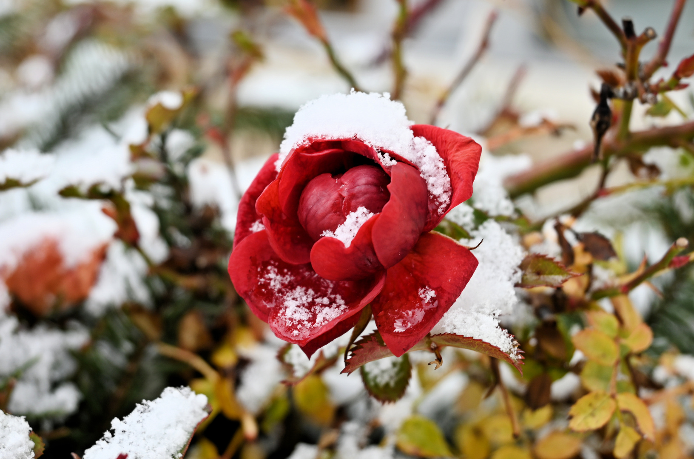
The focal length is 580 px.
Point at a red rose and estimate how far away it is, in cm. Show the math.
Pixel: (354, 224)
Edges: (283, 338), (416, 126)
Size in pixels = sqrt((416 - 283)^2 + (338 - 126)^2) = 250 px
Real size ≈ 6.3 cm
Distance = focal length * real size / size in pixels = 580 * 6.3 / 250 = 14.6 cm
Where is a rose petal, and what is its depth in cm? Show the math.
Pixel: (294, 293)
Edges: (229, 267), (356, 313)
Size in pixels = sqrt((356 - 229)^2 + (313 - 267)^2) = 135 px
Real size ≈ 3.5 cm
Distance = focal length * real size / size in pixels = 580 * 3.5 / 135 = 15.0 cm
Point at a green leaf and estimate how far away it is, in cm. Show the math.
Pixel: (429, 344)
Edges: (351, 349), (520, 355)
Size in pixels = sqrt((520 - 351)^2 + (355 - 349)^2) = 169 px
Real size ≈ 4.2 cm
Distance = focal length * real size / size in pixels = 580 * 4.2 / 169 = 14.4 cm
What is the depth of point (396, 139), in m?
0.148
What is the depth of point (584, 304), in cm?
19.4
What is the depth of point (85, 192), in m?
0.214
